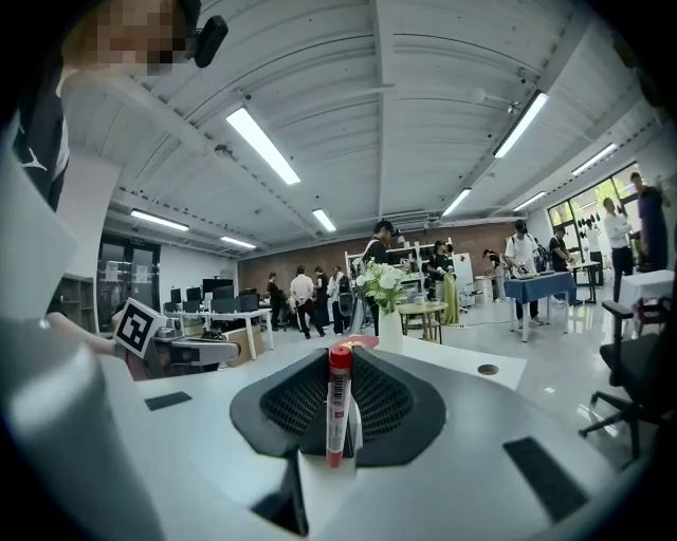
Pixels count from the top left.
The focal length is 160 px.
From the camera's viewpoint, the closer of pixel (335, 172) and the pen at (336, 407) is the pen at (336, 407).
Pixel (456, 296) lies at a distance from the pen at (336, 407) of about 3.58m.
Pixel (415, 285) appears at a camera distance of 3.90m.
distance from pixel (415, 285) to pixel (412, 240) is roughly 1.27m
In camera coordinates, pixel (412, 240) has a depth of 4.20m.
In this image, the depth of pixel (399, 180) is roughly 2.73m.
